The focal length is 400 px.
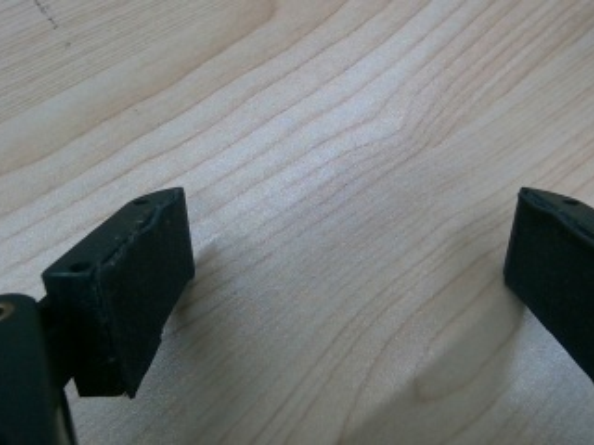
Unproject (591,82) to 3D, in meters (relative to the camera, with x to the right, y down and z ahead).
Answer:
(0.095, -0.045, 0.123)

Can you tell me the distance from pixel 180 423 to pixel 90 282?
43mm

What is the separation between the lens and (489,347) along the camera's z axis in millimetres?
91

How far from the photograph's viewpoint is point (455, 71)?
0.126 m

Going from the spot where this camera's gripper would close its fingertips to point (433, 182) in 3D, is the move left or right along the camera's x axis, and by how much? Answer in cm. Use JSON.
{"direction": "right", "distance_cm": 2.6}

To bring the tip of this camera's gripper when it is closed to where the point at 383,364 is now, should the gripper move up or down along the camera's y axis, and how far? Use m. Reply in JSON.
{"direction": "down", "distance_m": 0.037}

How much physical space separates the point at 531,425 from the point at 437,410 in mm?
21

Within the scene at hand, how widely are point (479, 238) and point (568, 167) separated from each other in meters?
0.037

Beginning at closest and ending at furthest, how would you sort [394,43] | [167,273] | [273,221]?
[167,273], [273,221], [394,43]

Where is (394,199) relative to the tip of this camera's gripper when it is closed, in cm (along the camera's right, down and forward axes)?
(1.5, -0.2, 0.1)

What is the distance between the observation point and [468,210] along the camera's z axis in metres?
0.106

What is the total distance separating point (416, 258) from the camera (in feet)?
0.332

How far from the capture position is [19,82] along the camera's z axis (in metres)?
0.129

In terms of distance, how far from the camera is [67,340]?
0.066 meters

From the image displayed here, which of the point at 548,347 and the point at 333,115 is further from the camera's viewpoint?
the point at 333,115

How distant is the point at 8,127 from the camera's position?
0.122 m

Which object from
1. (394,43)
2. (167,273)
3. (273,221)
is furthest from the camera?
(394,43)

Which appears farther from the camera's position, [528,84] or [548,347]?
[528,84]

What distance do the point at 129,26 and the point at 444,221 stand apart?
0.396 ft

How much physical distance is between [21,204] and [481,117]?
0.433 feet

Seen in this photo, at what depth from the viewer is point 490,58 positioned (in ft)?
0.419

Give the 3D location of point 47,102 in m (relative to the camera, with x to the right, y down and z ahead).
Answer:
(-0.075, -0.036, 0.125)

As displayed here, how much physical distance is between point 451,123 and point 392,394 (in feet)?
0.257

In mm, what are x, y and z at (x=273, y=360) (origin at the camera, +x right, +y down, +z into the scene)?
(-5, 32, 93)

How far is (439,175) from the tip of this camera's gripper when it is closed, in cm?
3.0

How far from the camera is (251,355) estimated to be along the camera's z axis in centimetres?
9.3

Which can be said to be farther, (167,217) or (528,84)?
(528,84)
